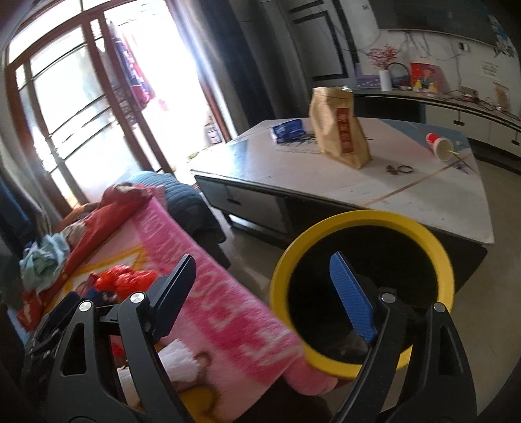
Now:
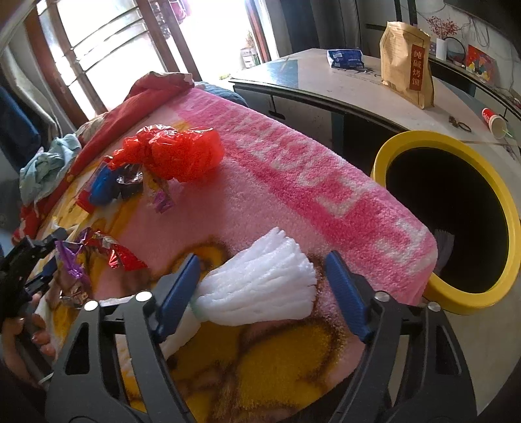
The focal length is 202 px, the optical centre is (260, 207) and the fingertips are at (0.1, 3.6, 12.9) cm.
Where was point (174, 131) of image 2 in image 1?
[129, 274]
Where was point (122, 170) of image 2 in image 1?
[104, 289]
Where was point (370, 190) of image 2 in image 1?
[244, 309]
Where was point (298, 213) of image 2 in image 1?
[198, 328]
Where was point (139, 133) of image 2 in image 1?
[109, 272]
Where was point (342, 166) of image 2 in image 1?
[228, 293]
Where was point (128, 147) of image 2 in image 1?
[104, 280]
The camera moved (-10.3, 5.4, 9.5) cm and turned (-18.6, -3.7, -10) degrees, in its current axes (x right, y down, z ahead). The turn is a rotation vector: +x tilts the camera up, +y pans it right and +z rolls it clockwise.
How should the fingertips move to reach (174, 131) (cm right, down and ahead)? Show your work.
In image 1: (129, 274)
Lens distortion: too large to triangulate
Depth by eye ≈ 16.6 cm
Right of the camera ≈ -8.0 cm
Down from the camera ≈ -7.0 cm
From the fingertips = (right, down, depth) - fingertips = (-8.0, -7.0, 16.6) - (0.1, 3.6, 12.9) = (-8.1, -10.6, 3.7) cm
Between the fingers? no
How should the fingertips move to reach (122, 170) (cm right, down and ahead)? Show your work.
In image 1: (104, 289)
Lens distortion: too large to triangulate
Depth by eye ≈ 20.6 cm
Right of the camera ≈ -17.4 cm
Down from the camera ≈ -4.7 cm
From the fingertips = (right, down, depth) - fingertips = (-17.4, -4.7, 20.6) - (0.1, 3.6, 12.9) = (-17.5, -8.3, 7.7) cm
Between the fingers? no
